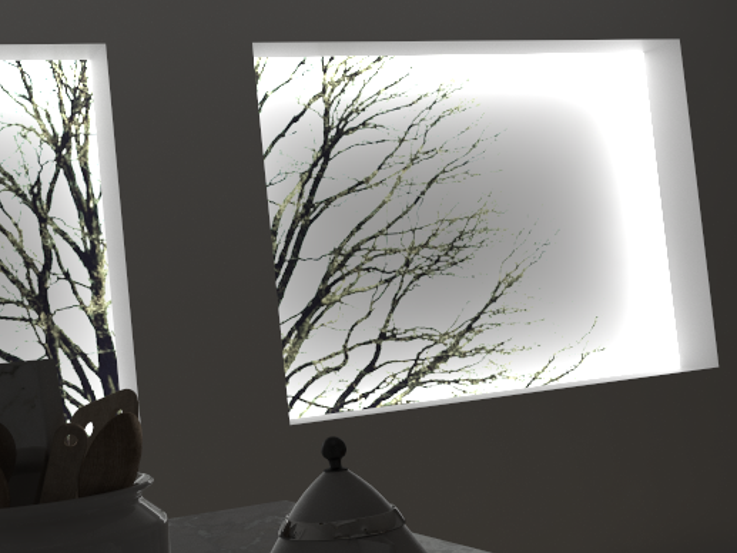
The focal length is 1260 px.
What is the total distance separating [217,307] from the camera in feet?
13.2

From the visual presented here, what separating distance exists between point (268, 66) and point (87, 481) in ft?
12.9

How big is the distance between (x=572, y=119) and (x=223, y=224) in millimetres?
1761

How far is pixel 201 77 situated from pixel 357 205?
91 cm

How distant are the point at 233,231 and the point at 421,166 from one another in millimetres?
1042

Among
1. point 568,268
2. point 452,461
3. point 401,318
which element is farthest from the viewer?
point 568,268

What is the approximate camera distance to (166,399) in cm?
392

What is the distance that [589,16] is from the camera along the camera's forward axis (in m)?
4.72

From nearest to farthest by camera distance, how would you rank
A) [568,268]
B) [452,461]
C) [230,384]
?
1. [230,384]
2. [452,461]
3. [568,268]

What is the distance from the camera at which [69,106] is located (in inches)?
168

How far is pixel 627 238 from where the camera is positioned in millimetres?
5224

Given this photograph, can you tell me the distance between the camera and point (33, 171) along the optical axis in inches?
165

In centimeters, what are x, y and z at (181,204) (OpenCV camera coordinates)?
(-59, -23, 399)

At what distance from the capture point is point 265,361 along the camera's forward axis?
4075 mm

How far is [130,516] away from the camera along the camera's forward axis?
80 cm

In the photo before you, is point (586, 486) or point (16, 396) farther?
point (586, 486)

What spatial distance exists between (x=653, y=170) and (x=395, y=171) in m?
1.20

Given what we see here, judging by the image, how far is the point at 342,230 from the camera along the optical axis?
468cm

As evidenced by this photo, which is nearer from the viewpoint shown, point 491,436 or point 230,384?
point 230,384

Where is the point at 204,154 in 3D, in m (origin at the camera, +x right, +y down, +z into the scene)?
(-0.53, -0.39, 4.03)

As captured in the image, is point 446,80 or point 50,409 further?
point 446,80

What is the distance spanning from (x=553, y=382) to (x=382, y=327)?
772 mm

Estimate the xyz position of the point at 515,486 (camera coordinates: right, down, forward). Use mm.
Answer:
(507, 728, 4439)
